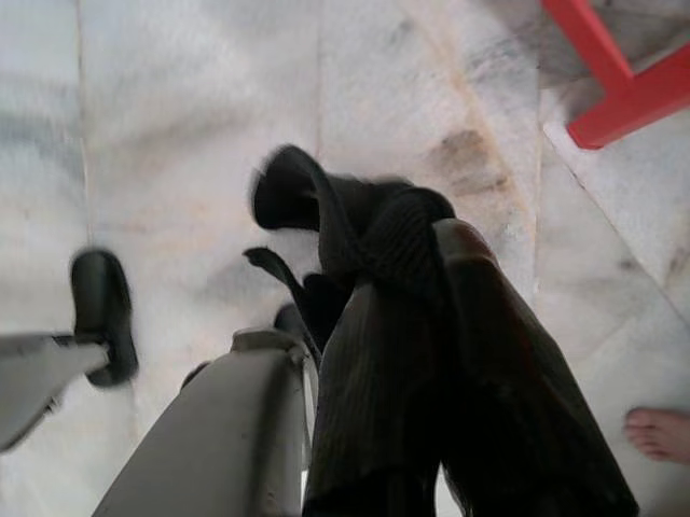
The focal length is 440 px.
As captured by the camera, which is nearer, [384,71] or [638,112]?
[638,112]

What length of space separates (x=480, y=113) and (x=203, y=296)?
475 mm

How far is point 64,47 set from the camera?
1.914ft

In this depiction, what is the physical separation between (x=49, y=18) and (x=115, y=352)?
454 mm

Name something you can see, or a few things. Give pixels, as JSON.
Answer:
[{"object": "black hanger", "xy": [297, 189]}]

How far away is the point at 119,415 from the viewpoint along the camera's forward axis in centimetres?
63.7

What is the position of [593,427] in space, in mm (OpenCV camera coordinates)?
(37, 26, 65)

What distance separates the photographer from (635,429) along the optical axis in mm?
684

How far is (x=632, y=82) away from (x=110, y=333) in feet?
2.334

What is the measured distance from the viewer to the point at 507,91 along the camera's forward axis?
627mm

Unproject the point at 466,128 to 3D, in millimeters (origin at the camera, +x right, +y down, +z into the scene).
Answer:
(172, -182, 628)

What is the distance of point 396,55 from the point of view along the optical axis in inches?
24.17

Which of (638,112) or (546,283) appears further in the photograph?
(546,283)

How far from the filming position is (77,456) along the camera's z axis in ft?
2.095

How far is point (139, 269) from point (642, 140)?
74.9 cm

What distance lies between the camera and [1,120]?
58.6 centimetres

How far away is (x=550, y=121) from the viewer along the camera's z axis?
24.93 inches
